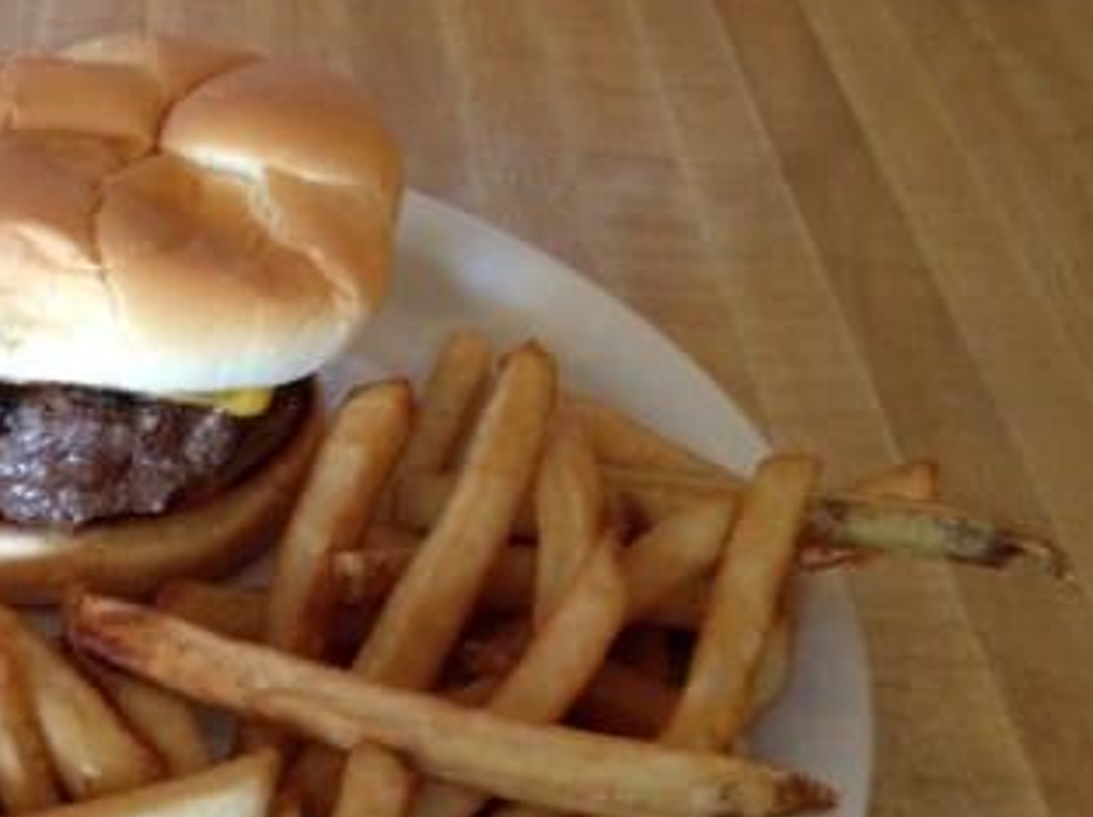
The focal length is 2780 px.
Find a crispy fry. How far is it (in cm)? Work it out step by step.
Position in the image: (438, 727)
Edge pixels: (75, 630), (822, 804)
Span in the image = sqrt((822 - 75)^2 + (804 - 630)^2) = 767 px
Real span ≈ 12.5 cm
Depth = focal length * real span / span in the image = 2780 * 12.5 / 767 = 45.3 cm
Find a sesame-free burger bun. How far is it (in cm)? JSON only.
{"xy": [130, 218], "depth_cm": 51.8}
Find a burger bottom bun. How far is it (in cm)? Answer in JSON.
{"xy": [64, 549], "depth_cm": 53.2}
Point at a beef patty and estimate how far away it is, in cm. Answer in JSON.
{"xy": [43, 445], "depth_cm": 51.9}
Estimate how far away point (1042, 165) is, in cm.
71.0
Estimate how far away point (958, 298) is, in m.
0.66
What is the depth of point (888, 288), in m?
0.66
